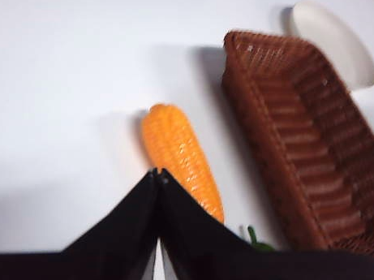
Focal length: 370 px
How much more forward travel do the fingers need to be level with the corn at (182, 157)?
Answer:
0.184 m
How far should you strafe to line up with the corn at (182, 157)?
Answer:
right 0.020 m
